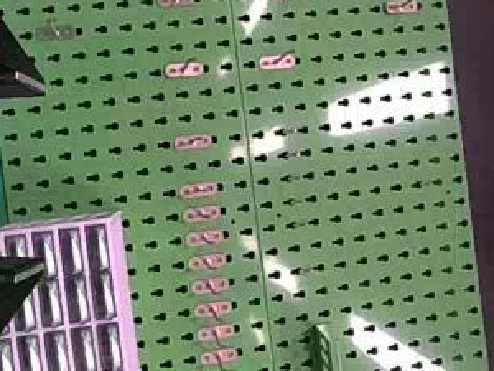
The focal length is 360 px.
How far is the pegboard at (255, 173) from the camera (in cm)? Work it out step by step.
Actual span: about 99.2 cm
Endpoints: (5, 173), (465, 173)
Span in pixels = 465 - 5 = 460 px
Depth = focal length * actual span / span in pixels = 360 * 99.2 / 460 = 77.6 cm
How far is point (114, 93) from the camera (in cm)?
72.2
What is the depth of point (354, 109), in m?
0.773
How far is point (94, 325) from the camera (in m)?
0.566
